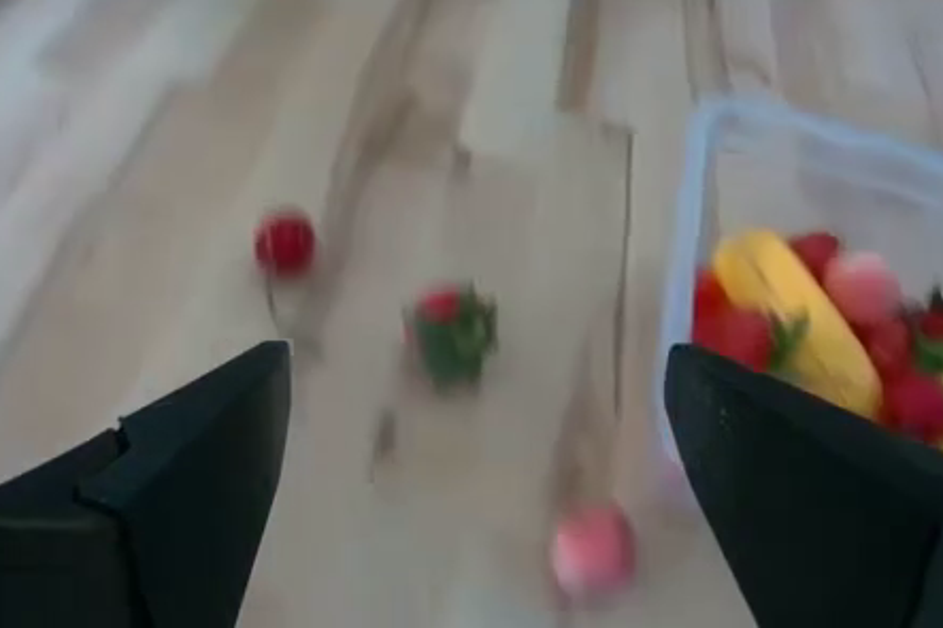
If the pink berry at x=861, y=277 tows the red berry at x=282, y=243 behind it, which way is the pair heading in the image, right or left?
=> right
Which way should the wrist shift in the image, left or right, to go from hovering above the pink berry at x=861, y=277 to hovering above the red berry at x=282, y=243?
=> left
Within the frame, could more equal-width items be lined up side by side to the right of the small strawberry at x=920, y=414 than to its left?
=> no
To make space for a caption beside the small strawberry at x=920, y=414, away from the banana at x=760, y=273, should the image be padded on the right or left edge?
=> right
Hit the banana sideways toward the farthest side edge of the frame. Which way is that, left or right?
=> left
